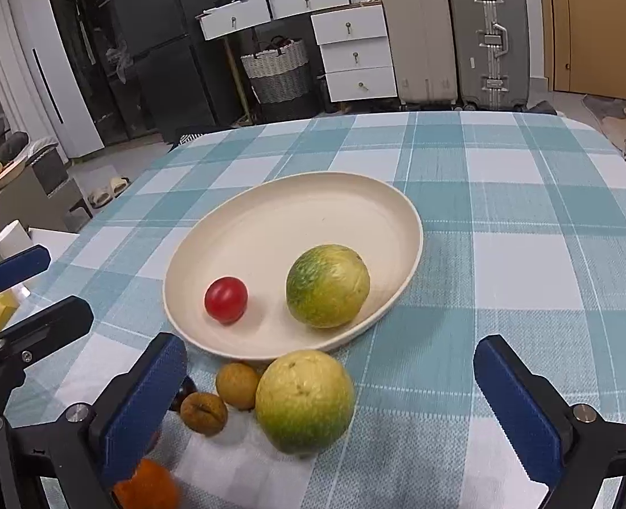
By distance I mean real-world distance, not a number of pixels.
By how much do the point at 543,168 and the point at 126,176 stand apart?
247.3 cm

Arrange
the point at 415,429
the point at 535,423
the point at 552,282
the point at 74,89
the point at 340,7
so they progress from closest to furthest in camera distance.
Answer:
the point at 535,423
the point at 415,429
the point at 552,282
the point at 340,7
the point at 74,89

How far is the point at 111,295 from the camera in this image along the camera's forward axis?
0.327 metres

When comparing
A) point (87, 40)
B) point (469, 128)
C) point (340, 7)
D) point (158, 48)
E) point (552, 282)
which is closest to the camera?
point (552, 282)

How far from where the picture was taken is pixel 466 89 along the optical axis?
152.8cm

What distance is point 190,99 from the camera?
2018 mm

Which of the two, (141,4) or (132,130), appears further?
(132,130)

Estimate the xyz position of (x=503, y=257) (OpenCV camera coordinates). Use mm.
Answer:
(149, 3, 244)

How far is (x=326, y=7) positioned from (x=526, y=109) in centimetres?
117.0

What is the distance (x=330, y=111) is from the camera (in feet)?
6.530

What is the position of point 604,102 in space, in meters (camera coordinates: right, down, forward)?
(1.694, -0.879, 1.353)

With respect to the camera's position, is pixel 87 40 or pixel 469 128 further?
pixel 87 40

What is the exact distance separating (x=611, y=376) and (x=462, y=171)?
259mm

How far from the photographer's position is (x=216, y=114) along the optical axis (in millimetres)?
2066

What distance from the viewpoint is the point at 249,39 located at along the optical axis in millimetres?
2022

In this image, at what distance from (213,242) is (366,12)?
5.611 feet

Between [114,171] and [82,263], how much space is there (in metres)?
2.457

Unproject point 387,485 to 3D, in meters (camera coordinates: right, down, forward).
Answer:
(0.037, 0.120, 0.150)

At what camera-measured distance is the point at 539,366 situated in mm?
171

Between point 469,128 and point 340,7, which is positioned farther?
point 340,7

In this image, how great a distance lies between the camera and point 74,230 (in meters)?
1.584

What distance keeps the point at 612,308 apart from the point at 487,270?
104 millimetres

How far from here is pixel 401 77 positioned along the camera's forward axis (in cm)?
164.8
